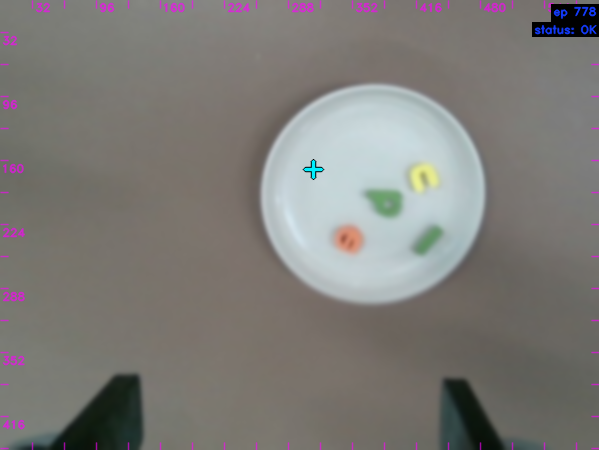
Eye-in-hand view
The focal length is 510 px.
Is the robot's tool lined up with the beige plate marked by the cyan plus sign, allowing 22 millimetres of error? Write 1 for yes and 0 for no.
0
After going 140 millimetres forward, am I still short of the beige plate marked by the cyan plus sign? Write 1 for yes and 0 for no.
1
